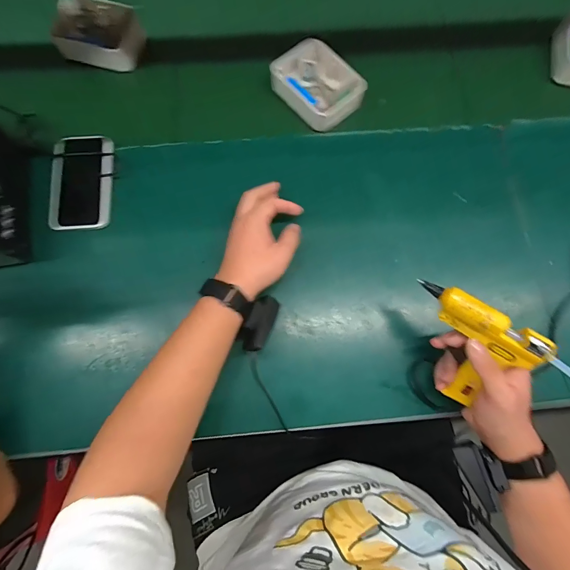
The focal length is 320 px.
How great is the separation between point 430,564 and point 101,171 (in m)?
0.62

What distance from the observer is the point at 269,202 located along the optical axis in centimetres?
42.2

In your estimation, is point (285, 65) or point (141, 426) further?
point (285, 65)

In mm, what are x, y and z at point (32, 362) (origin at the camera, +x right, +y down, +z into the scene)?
(-420, 129, 530)

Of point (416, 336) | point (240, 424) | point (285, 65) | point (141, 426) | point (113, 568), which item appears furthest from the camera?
point (285, 65)

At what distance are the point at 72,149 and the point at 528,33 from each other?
796mm

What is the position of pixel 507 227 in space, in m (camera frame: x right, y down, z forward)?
(0.342, -0.088, 0.484)

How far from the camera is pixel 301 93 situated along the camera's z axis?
19.91 inches

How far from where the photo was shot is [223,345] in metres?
0.38

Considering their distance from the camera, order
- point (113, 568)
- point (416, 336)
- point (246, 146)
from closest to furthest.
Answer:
point (113, 568) < point (416, 336) < point (246, 146)

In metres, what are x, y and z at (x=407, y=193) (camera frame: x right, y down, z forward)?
(0.203, -0.152, 0.523)

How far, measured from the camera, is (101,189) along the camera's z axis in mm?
475

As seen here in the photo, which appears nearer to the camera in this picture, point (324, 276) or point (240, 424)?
point (240, 424)

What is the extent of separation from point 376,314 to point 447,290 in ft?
0.37

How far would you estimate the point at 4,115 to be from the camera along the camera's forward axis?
464 millimetres

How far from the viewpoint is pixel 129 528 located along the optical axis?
0.26 m

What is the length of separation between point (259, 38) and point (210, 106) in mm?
143

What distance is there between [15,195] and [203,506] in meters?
0.53

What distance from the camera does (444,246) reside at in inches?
19.50

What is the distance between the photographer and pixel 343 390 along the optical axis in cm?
45.9

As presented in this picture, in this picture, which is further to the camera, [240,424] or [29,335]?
[29,335]

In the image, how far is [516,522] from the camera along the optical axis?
1.152ft

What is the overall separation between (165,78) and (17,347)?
1.676ft
